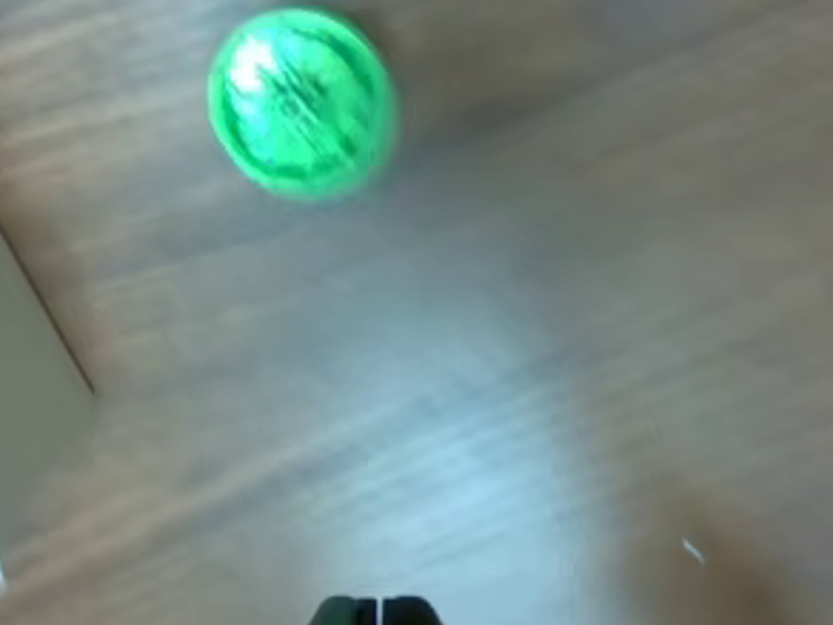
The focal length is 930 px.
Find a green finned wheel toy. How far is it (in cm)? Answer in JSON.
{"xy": [300, 87], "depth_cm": 25.5}
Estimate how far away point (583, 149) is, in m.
0.284
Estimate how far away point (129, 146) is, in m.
0.287
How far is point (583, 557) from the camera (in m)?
0.345
